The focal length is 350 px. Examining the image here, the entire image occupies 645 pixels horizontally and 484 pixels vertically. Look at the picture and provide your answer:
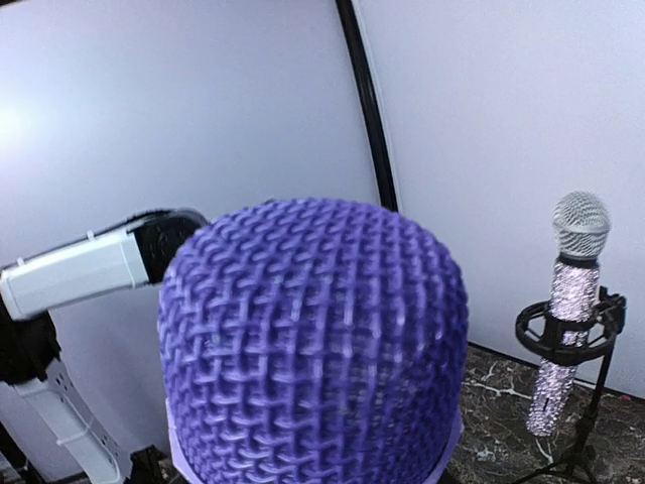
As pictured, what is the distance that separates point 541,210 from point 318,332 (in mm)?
630

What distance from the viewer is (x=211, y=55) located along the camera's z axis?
1.925 ft

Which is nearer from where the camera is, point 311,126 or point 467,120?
point 467,120

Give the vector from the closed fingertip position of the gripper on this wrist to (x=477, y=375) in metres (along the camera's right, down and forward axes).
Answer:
(0.337, 0.220, 0.526)

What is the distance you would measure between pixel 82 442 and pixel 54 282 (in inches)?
8.66

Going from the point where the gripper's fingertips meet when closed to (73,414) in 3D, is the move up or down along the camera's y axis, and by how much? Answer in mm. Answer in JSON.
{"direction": "down", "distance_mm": 157}

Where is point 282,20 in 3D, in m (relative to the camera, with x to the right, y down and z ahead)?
(-0.067, -0.487, 0.650)

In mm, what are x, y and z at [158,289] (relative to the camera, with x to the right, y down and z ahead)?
(-282, 86, 585)

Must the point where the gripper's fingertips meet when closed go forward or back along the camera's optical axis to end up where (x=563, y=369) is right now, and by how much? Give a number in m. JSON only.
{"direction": "forward", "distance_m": 0.139}

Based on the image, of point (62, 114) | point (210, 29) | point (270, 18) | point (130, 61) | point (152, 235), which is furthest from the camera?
point (270, 18)

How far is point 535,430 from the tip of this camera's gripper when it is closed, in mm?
308

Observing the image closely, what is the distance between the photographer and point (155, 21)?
20.24 inches

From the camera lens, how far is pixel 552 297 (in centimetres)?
24.0

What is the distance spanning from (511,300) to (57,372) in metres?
0.786

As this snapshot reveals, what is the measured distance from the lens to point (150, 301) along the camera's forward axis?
0.579m

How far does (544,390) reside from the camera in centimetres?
24.8

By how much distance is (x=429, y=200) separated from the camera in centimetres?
75.0

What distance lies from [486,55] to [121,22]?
669 mm

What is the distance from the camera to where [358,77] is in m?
0.763

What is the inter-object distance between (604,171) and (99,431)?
0.825 metres

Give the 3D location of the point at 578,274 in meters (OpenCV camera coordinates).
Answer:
(0.208, 0.025, 0.214)

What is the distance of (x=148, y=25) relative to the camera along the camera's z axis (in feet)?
1.668

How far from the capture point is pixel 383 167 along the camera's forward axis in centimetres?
81.4

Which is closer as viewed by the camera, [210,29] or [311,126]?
[210,29]

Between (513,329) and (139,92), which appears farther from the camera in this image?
(513,329)

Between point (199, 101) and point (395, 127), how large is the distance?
0.442 m

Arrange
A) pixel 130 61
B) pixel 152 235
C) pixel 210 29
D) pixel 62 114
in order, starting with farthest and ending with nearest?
1. pixel 210 29
2. pixel 130 61
3. pixel 62 114
4. pixel 152 235
